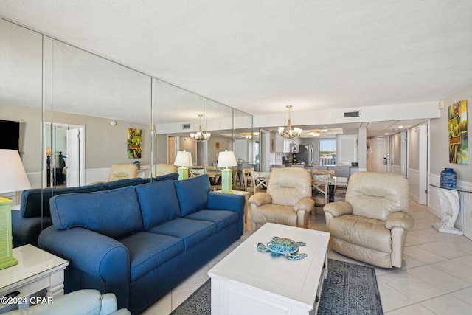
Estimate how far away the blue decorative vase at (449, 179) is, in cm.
348.4
